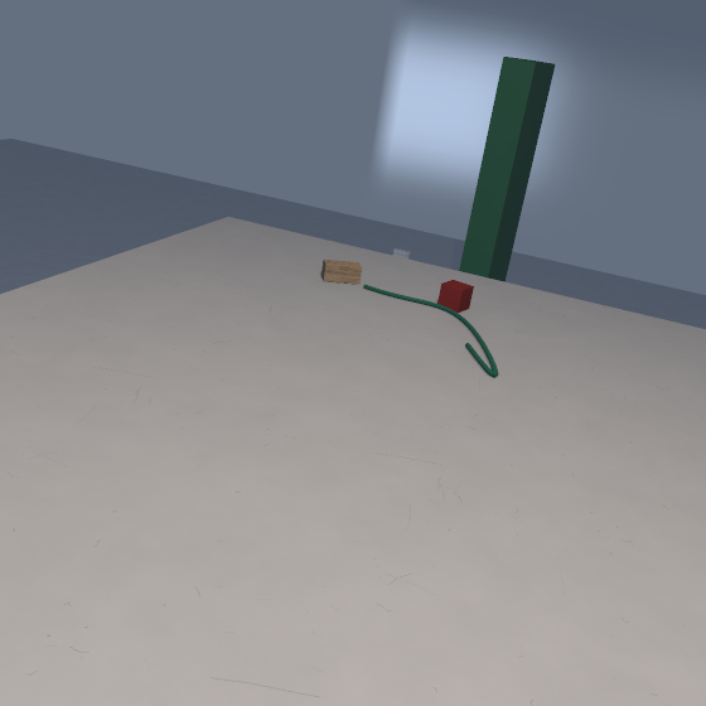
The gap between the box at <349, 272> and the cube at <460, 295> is 12.4 cm.
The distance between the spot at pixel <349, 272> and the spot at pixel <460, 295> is 17.2 cm.
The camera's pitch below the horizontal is 22°.
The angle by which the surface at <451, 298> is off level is 90°.
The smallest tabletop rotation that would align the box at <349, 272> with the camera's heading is 75°.
